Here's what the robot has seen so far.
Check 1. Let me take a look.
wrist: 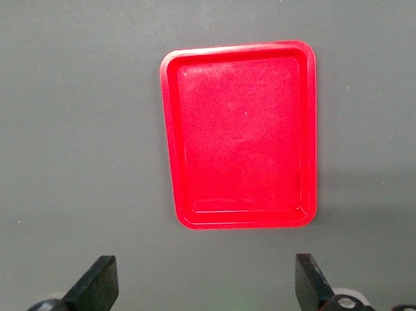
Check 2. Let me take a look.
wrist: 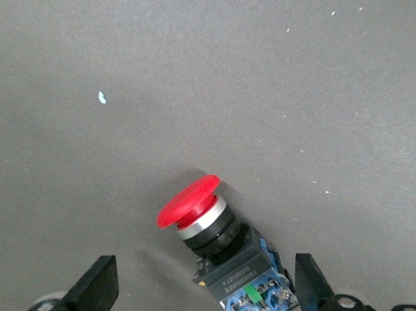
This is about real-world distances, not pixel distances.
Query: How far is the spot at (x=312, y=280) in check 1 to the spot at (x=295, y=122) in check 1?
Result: Around 18.0 inches.
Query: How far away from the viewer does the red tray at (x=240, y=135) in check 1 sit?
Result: Around 22.4 inches.
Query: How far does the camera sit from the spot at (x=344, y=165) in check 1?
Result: Around 21.7 inches.
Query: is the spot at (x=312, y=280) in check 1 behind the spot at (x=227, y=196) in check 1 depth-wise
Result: No.
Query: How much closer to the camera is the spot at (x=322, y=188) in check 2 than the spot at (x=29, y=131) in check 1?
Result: 18.3 inches.
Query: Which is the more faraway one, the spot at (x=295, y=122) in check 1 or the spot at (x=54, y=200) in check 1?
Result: The spot at (x=54, y=200) in check 1.
